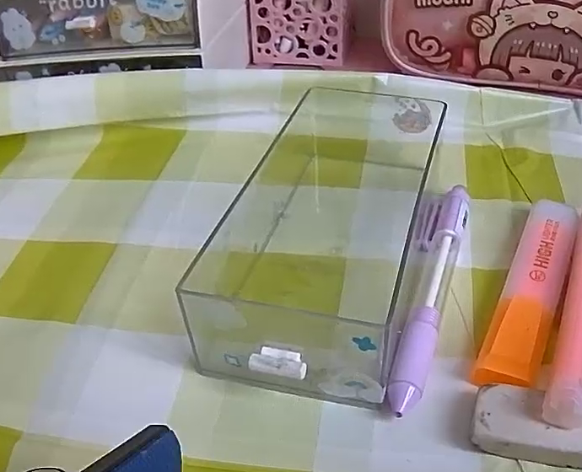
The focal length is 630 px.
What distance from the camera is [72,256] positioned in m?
0.302

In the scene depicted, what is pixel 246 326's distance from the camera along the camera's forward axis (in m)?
0.213

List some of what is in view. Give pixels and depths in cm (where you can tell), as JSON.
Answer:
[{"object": "pink pencil case", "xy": [538, 18], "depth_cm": 37.7}, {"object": "clear plastic box", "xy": [304, 238]}, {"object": "purple pen", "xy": [427, 297], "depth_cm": 25.4}, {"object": "orange highlighter", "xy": [525, 297], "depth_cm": 24.2}, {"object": "white eraser", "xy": [525, 426], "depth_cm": 19.6}, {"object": "pink highlighter", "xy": [580, 304], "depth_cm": 22.9}]

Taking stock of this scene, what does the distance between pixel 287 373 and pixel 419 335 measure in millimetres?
54

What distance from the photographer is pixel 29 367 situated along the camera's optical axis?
0.247 m

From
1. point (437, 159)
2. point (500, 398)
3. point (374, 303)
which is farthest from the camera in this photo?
point (437, 159)

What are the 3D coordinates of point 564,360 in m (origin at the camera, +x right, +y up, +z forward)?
(0.098, -0.044, 0.208)

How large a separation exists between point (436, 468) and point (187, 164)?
0.228 metres

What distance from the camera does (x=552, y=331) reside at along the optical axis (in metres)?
0.233

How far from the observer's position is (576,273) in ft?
0.812

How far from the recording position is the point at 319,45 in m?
0.455

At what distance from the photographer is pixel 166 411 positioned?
0.227 meters

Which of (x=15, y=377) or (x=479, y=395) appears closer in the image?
(x=479, y=395)

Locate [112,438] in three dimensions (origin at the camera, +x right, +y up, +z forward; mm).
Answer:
(-67, -72, 218)

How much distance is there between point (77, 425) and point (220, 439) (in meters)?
0.057

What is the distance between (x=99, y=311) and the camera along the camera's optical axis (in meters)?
0.271

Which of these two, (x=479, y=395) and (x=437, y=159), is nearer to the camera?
(x=479, y=395)

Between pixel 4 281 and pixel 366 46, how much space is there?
0.321 m
